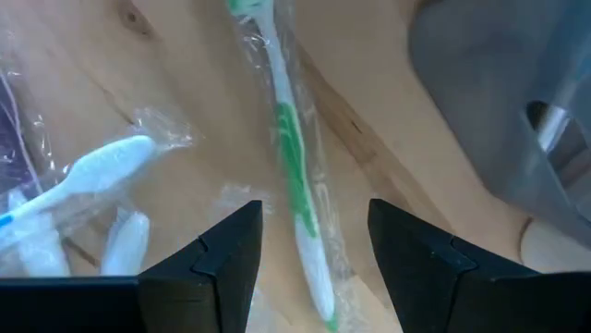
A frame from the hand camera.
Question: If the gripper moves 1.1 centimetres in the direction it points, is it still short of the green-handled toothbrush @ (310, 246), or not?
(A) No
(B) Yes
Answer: (B)

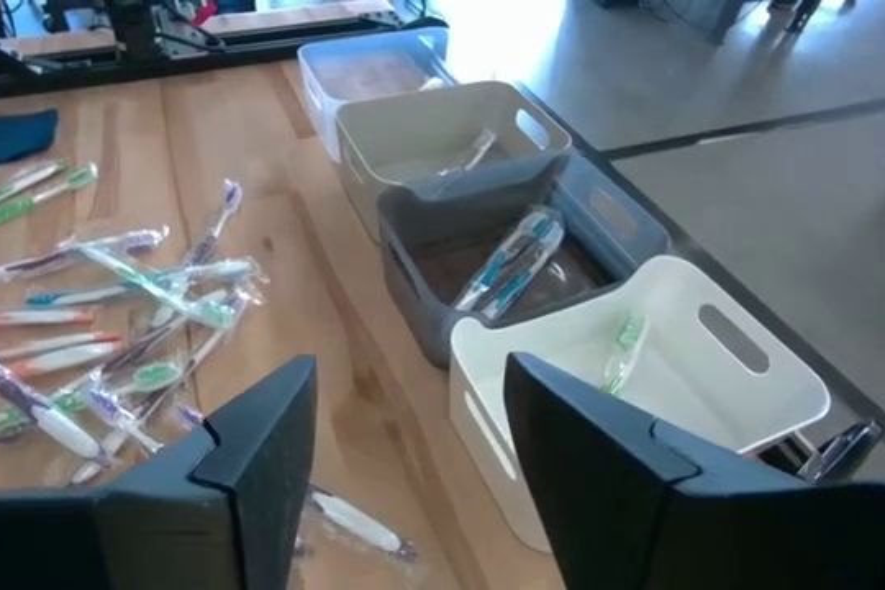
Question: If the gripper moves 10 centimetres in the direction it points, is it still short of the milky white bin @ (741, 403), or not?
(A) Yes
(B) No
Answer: (A)

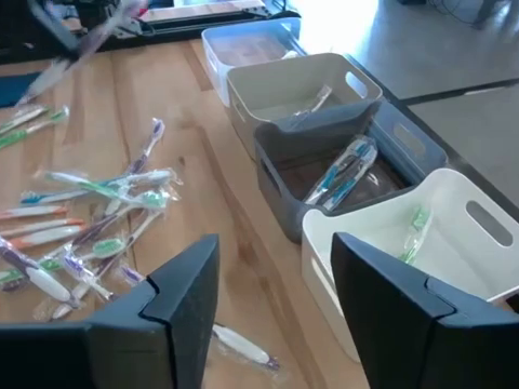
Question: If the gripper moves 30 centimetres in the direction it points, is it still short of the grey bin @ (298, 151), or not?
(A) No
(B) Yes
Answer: (B)

